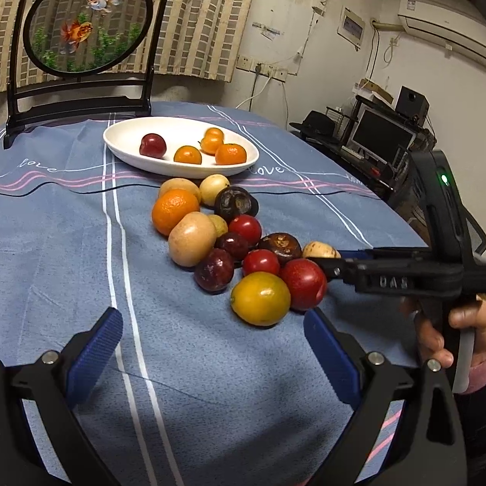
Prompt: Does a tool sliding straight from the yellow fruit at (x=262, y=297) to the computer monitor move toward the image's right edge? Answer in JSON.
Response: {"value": "yes"}

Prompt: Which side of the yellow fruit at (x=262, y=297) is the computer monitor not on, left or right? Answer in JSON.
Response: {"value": "left"}

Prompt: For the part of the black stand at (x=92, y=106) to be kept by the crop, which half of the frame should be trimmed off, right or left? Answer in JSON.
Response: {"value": "right"}

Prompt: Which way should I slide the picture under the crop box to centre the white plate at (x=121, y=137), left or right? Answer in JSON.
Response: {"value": "right"}

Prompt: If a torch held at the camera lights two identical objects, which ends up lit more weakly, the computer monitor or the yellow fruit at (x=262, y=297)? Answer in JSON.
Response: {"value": "the computer monitor"}

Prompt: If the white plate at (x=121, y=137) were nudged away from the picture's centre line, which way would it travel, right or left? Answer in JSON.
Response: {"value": "left"}

